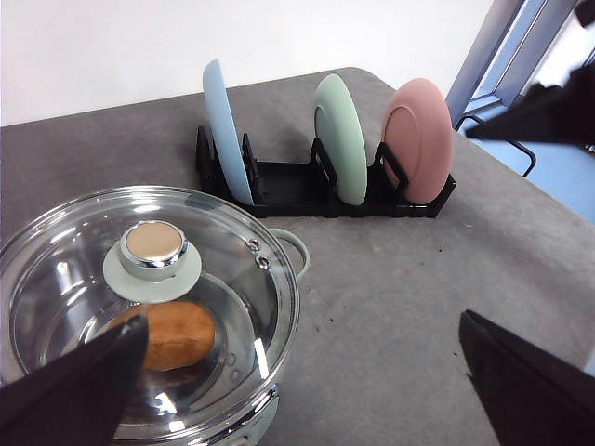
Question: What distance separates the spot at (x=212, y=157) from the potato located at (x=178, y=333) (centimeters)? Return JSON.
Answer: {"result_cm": 35.9}

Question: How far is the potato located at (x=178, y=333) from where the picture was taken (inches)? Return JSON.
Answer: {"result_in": 14.5}

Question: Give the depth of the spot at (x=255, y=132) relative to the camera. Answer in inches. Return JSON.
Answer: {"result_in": 31.8}

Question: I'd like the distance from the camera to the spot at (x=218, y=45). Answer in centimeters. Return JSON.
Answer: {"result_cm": 82.6}

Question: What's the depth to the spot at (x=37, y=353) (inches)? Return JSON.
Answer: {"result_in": 13.9}

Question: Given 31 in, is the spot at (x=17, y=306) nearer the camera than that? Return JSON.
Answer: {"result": true}

